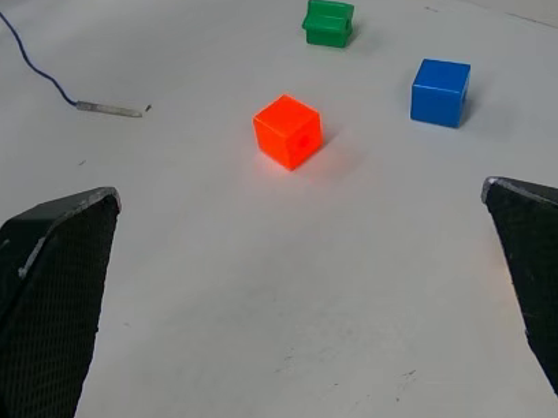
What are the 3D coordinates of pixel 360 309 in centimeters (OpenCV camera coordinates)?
(3.9, 4.7, 26.3)

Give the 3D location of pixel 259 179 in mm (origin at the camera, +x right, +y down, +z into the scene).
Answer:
(-12, -18, 322)

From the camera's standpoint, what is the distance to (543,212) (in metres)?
0.09

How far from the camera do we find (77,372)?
8.2 cm

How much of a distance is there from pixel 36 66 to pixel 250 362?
320 mm

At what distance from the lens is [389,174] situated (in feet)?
1.03

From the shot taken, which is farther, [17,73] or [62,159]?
[17,73]

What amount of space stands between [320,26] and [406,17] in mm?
77

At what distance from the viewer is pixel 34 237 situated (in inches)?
2.77

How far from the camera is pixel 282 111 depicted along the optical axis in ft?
1.04

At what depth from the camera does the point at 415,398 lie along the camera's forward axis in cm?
23.5

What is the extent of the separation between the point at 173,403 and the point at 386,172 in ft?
0.56

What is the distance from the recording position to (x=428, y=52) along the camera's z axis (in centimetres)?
38.1

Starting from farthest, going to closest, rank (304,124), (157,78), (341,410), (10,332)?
(157,78)
(304,124)
(341,410)
(10,332)

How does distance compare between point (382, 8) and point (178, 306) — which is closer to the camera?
point (178, 306)

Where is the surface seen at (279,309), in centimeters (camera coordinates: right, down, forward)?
(0.0, 4.9, 26.7)

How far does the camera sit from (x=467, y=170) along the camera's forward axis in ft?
1.02

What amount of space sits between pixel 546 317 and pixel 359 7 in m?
0.39

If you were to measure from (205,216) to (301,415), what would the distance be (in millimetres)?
122

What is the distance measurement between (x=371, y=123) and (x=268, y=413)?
0.19 metres

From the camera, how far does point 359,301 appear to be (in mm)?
266

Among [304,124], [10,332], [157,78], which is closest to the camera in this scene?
[10,332]

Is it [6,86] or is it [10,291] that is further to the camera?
[6,86]
